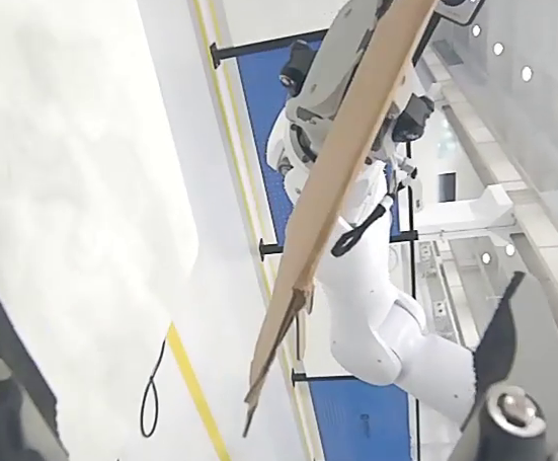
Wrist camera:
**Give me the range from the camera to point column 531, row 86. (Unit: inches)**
235.5 in

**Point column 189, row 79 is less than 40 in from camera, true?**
no

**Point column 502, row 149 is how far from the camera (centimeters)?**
636.5 cm

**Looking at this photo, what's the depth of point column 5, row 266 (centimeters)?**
34.2 cm

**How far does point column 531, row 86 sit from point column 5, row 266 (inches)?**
265.6 in

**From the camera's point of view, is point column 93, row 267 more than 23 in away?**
no

